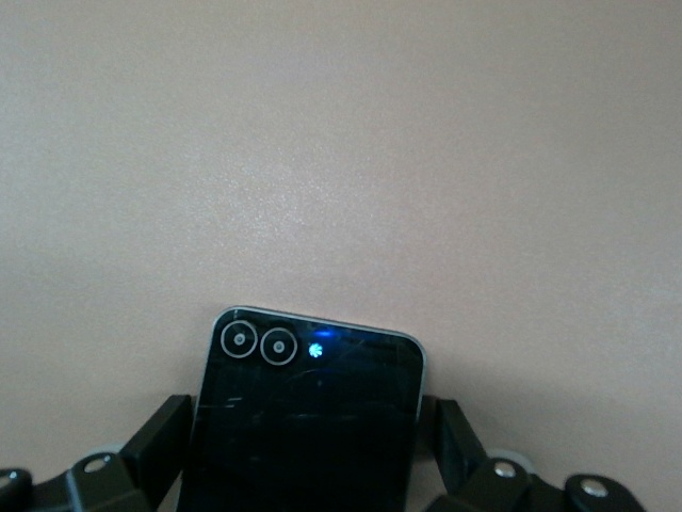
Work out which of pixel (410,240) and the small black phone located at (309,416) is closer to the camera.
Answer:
The small black phone located at (309,416).
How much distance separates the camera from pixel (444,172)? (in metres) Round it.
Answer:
About 0.16 m.
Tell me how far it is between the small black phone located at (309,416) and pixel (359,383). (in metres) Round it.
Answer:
About 0.02 m.
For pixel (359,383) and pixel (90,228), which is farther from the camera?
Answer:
Pixel (90,228).
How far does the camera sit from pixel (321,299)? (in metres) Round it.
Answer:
About 0.15 m.
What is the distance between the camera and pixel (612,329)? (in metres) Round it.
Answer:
About 0.15 m.
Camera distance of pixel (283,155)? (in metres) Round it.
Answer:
About 0.16 m.
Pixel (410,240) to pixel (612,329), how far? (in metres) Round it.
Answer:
About 0.08 m.
